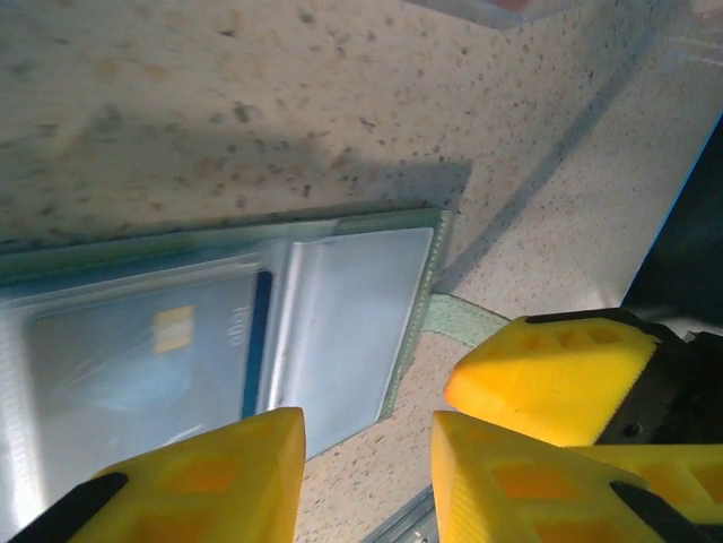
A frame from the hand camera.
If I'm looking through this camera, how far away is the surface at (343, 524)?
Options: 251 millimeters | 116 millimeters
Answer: 251 millimeters
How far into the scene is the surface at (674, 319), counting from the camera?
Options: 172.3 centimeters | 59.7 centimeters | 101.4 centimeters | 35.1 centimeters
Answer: 59.7 centimeters
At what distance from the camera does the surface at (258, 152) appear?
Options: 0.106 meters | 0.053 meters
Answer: 0.106 meters
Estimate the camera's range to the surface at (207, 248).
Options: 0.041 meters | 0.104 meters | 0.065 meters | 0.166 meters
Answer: 0.104 meters
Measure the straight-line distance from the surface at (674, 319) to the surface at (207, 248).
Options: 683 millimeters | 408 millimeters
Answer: 683 millimeters
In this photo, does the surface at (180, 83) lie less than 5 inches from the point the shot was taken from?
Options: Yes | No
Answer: Yes
